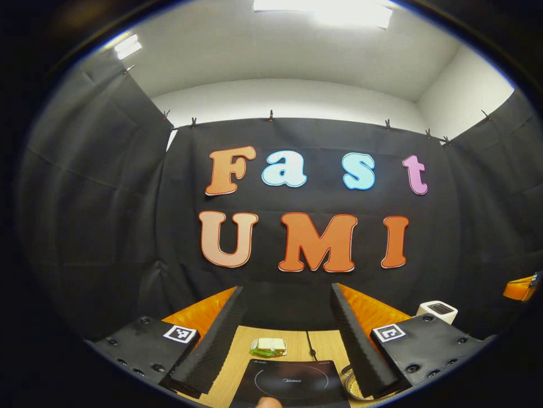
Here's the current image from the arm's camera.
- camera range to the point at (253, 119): 1212 millimeters.
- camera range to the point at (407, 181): 799 millimeters.
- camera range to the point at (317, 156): 958 millimeters.
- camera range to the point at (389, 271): 659 millimeters.
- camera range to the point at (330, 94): 1743 millimeters.
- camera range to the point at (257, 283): 792 millimeters.
